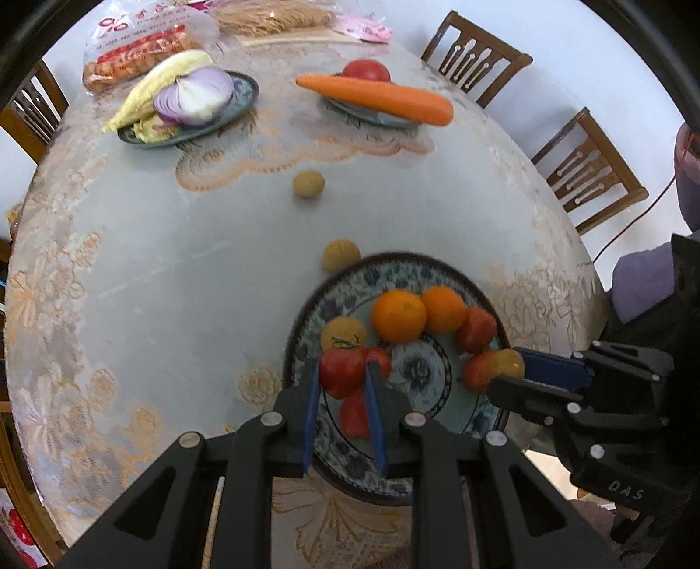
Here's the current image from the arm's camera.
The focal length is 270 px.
Camera-to-pixel (295,190) range?
Answer: 20 centimeters
How far does the camera sit from pixel (353,203)?
Answer: 22 centimeters
What's the depth to pixel (314,140)?
Answer: 24 centimeters
What distance separates pixel (154,314) from the camera?
Answer: 16 centimeters
What's the distance between pixel (353,203) and pixel (456,157)?
Answer: 19 centimeters
